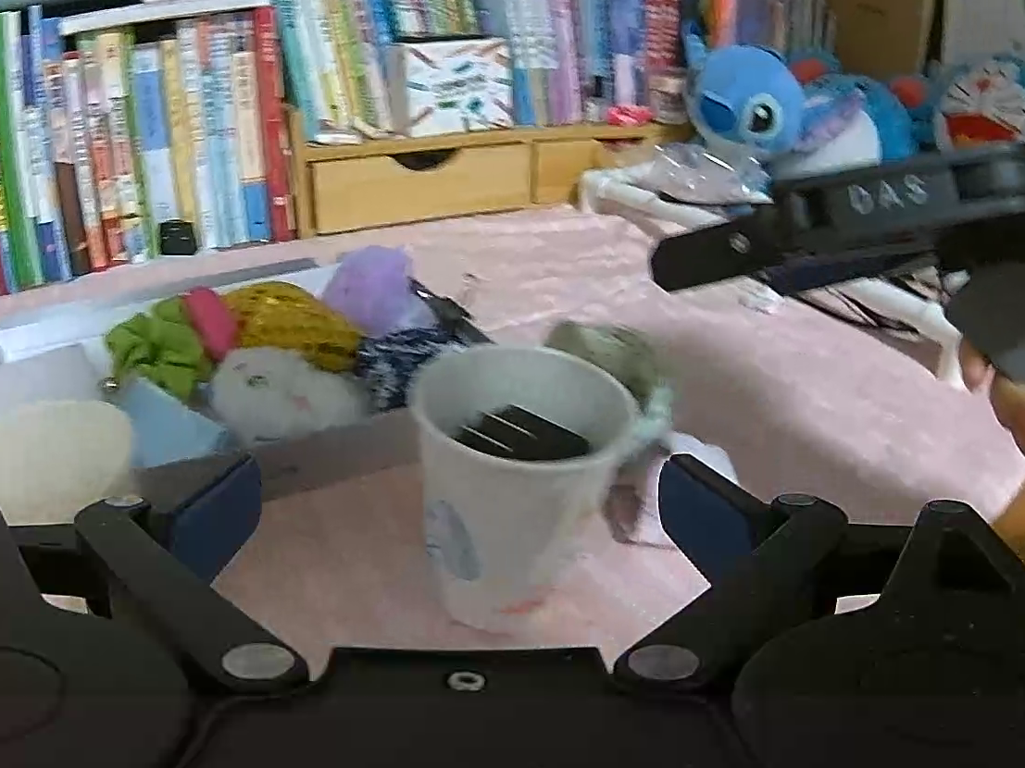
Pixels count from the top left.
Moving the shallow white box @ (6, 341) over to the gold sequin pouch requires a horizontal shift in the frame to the right.
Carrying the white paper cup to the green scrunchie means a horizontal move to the left in the frame.
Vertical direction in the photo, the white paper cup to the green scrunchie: up.
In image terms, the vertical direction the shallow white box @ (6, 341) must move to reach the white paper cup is down.
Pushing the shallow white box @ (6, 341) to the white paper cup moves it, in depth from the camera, closer
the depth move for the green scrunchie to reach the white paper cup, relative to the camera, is closer
